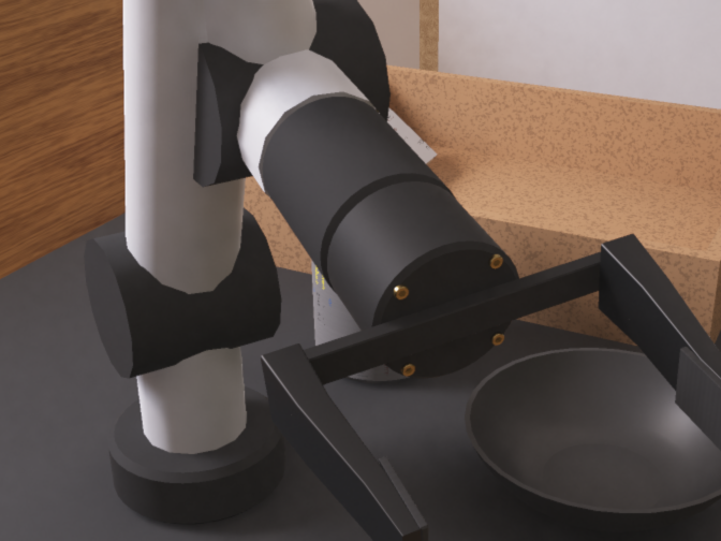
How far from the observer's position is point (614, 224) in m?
0.956

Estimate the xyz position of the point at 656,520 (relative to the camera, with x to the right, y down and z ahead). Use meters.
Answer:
(0.148, 0.125, 0.569)

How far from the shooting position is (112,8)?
3.793ft

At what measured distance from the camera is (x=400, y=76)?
1.115 metres

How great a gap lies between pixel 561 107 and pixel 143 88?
0.621m

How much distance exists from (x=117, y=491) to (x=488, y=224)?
12.44 inches

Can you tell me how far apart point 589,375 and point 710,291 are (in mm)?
112

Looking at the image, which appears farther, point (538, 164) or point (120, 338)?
point (538, 164)

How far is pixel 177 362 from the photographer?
600 mm

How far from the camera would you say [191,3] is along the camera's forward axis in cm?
46.6

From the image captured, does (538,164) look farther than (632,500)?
Yes

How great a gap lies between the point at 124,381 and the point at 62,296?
14.0 cm

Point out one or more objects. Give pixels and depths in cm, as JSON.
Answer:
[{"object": "bowl", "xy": [597, 441], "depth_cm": 68.1}]

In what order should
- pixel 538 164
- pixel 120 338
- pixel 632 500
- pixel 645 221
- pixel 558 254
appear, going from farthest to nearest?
1. pixel 538 164
2. pixel 645 221
3. pixel 558 254
4. pixel 632 500
5. pixel 120 338

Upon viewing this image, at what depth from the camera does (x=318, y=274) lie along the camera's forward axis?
73.5 cm

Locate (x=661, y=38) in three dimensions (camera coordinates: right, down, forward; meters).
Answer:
(0.349, -0.269, 1.322)

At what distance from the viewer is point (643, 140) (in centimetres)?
102.7

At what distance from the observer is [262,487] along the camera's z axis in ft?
2.086
